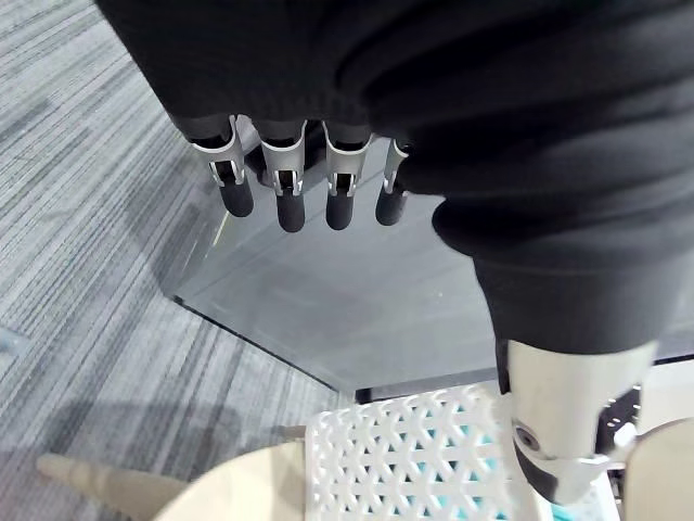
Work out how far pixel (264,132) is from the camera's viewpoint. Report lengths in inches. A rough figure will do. Close to 5 inches.
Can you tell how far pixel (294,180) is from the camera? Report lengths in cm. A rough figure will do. It's 17 centimeters away.
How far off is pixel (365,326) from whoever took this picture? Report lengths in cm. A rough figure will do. The depth is 62 centimeters.
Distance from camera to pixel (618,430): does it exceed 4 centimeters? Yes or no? yes
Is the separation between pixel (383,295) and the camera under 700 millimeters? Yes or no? yes
